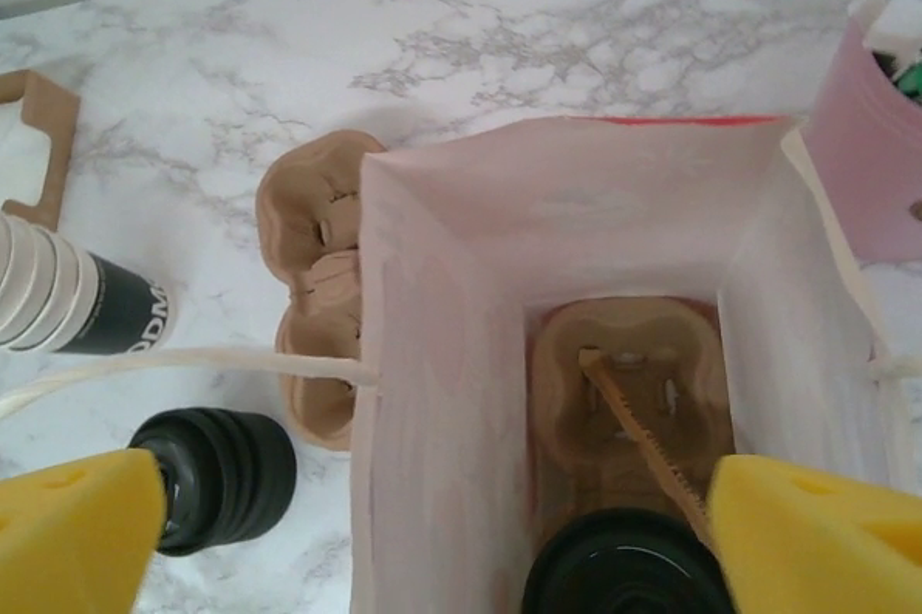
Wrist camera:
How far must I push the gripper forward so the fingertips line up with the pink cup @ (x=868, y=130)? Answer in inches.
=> ~7.4 in
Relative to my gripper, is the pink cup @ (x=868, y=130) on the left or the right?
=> Right
